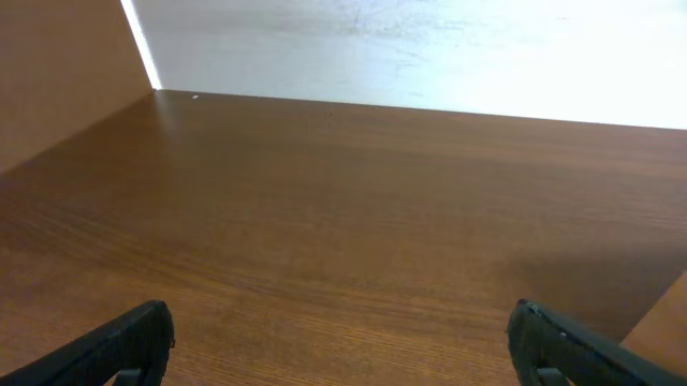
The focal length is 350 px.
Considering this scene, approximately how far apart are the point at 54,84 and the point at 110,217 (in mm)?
297

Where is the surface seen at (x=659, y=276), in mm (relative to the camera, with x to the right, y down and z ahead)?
(271, 71, 296)

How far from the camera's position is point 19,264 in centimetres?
32.4

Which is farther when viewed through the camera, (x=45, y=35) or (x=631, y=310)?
(x=45, y=35)

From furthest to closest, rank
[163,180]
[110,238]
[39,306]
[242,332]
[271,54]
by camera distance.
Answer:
[271,54] → [163,180] → [110,238] → [39,306] → [242,332]

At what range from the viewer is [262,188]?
41.6 cm

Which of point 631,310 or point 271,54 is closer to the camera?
point 631,310

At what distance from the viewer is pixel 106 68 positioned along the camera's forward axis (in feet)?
1.969

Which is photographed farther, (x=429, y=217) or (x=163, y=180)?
(x=163, y=180)

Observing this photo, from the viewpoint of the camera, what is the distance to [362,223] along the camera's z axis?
1.183 ft

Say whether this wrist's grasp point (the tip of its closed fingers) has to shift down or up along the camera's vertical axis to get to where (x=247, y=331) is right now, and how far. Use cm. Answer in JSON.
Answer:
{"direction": "down", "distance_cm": 7.1}

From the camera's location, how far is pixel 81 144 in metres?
0.524

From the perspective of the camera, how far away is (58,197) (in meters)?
0.411

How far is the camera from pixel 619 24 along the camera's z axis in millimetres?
461

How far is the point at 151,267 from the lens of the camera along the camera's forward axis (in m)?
0.318

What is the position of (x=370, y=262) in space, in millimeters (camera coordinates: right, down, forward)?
(24, 62, 317)

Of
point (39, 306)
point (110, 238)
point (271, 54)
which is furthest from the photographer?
point (271, 54)

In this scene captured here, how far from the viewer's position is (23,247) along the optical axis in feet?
1.126

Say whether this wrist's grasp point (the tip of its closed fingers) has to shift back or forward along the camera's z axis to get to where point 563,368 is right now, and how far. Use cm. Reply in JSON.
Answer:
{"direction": "back", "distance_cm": 2.2}

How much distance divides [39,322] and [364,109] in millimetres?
491

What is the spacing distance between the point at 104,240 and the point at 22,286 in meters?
0.070

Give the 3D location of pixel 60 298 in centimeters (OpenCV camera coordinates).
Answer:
(-23.9, 8.8, 29.1)

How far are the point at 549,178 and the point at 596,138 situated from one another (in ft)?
0.490

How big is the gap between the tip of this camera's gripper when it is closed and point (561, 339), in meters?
0.052

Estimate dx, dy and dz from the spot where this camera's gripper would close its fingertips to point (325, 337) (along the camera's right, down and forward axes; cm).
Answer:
(-1.3, 7.3, 16.2)

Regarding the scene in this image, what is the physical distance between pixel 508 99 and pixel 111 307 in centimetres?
58.1

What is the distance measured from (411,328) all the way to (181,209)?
10.87 inches
